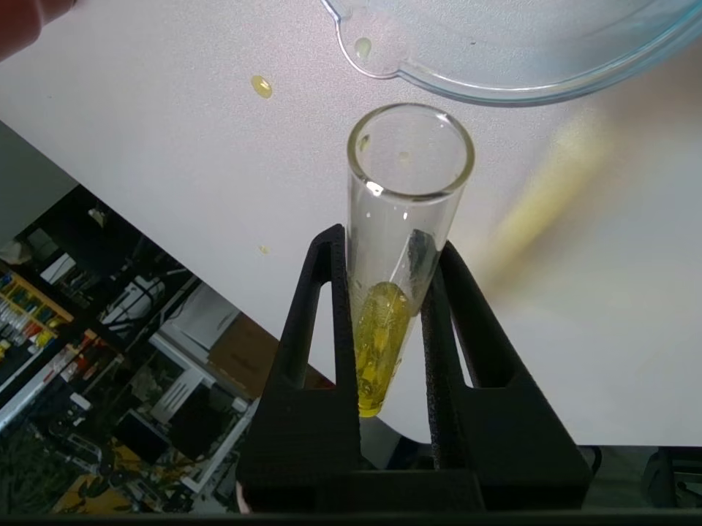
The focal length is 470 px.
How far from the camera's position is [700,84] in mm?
117

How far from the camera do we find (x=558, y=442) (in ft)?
0.236

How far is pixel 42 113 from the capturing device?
1.237 ft

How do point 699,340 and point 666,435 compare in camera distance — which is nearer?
point 699,340

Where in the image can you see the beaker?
(501,91)

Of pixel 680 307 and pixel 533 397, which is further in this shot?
pixel 680 307

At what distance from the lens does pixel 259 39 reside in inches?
7.36

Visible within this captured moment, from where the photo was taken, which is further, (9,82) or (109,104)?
(9,82)

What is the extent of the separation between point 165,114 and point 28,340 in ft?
6.933

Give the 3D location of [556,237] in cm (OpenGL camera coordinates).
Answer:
(7.7, 1.0, -17.9)

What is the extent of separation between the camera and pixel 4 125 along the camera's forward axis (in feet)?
1.976

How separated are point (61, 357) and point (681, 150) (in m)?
2.220

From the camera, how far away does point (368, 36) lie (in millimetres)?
113

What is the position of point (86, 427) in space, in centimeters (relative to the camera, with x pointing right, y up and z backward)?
(-131.0, -81.7, -230.4)

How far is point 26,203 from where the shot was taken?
0.768 metres

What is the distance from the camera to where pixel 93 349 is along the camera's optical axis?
192.4 centimetres

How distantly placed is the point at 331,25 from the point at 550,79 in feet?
0.306

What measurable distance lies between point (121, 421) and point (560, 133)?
2827 millimetres
